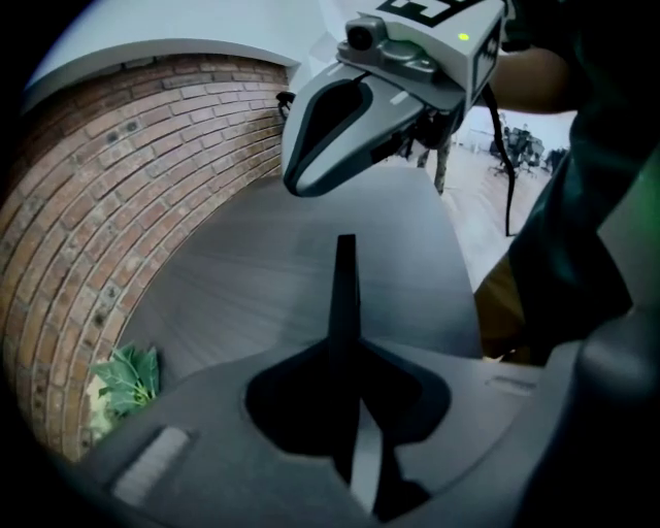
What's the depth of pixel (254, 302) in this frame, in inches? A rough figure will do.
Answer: 9 in.
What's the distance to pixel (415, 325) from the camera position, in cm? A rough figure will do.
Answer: Estimated at 17 cm.
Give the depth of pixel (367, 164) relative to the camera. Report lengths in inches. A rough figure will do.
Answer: Estimated at 4 in.
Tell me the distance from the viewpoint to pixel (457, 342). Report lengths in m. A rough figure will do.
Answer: Somewhere near 0.14 m.
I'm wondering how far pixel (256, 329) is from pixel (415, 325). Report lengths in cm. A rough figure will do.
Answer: About 21 cm apart.
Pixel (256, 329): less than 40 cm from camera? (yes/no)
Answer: Yes.
